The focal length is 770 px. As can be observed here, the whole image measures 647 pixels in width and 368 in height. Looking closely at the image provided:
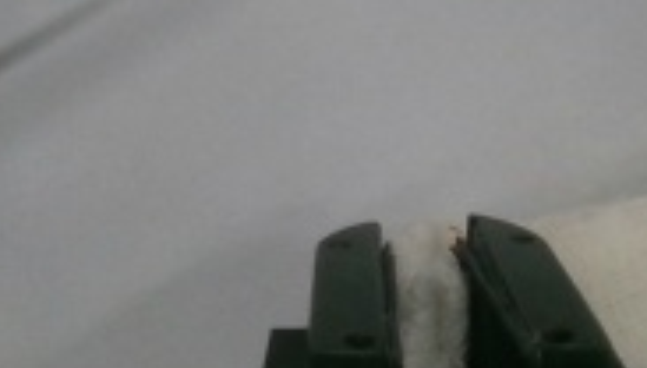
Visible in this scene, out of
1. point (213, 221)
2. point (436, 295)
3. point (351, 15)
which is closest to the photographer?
point (436, 295)

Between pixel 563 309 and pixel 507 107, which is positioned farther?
pixel 507 107

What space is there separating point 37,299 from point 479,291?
6.4cm

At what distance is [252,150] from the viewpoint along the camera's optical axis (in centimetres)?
12.7

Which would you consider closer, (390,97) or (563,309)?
(563,309)

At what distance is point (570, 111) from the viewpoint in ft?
0.46

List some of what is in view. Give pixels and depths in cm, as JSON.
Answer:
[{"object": "pale table", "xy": [217, 47], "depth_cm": 13.6}]

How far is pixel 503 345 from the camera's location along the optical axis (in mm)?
77

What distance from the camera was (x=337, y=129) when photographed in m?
0.13

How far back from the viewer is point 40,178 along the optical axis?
0.12 metres

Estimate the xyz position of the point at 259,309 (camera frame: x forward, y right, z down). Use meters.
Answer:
(0.114, -0.009, 0.019)

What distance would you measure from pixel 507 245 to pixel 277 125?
0.05 meters

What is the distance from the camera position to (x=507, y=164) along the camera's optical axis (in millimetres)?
132

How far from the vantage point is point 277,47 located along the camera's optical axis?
0.14m

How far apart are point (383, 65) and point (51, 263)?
2.58 inches

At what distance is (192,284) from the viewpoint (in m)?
0.12

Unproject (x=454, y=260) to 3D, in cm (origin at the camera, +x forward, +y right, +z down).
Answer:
(9.7, 1.7, 1.0)

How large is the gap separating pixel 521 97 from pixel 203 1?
2.35 inches
